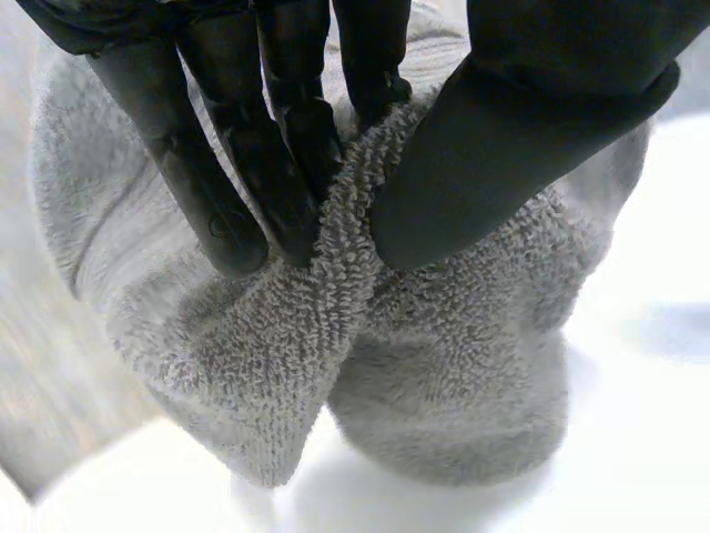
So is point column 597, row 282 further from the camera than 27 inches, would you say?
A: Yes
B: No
B
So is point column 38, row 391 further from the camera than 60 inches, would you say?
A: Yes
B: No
B
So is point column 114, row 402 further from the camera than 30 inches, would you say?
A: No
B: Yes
A
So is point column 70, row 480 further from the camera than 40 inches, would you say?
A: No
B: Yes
A
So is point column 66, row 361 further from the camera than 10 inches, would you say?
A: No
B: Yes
B
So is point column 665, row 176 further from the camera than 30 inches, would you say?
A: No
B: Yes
A
